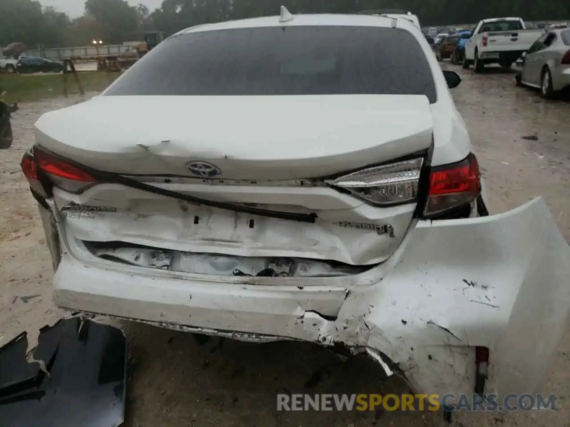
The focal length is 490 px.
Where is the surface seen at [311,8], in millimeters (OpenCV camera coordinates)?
(3637, -28213, 66938)

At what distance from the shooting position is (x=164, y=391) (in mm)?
2309

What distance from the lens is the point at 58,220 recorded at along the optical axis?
6.45 feet

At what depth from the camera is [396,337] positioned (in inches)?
60.9

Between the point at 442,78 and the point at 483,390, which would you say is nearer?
the point at 483,390

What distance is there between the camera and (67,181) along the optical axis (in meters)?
1.83

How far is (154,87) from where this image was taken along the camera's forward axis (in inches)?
96.9

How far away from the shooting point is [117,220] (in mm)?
1888

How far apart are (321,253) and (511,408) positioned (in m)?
1.14

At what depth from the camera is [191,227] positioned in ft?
5.97

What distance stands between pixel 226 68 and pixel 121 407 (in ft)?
5.51

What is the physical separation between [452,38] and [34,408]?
80.7ft

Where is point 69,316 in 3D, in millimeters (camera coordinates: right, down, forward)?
(-1208, 579, 2736)

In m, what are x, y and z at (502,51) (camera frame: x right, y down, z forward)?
(6.46, -4.83, 14.52)

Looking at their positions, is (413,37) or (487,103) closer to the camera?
(413,37)

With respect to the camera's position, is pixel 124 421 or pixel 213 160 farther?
pixel 124 421

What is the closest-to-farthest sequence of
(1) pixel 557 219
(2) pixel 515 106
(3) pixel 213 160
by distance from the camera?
1. (3) pixel 213 160
2. (1) pixel 557 219
3. (2) pixel 515 106

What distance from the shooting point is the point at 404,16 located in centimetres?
367

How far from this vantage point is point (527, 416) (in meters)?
2.07

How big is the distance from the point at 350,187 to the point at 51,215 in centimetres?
123

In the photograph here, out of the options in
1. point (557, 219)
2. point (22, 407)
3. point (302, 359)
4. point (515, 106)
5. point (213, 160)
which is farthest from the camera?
point (515, 106)

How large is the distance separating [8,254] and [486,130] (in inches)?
255

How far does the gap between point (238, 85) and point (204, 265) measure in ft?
3.18
